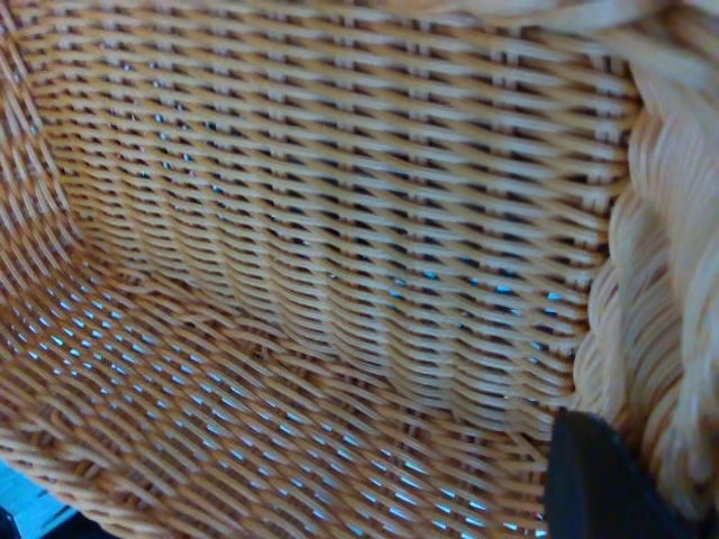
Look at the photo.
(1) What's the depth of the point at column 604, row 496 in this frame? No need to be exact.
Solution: 4 inches.
